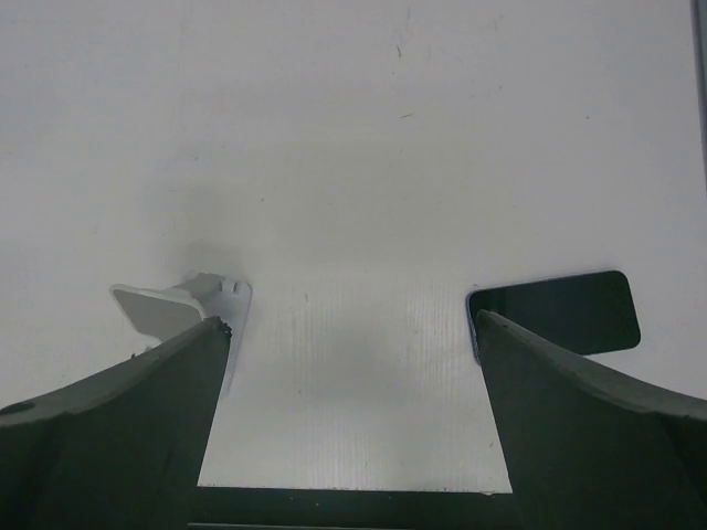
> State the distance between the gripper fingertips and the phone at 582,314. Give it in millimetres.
307 millimeters
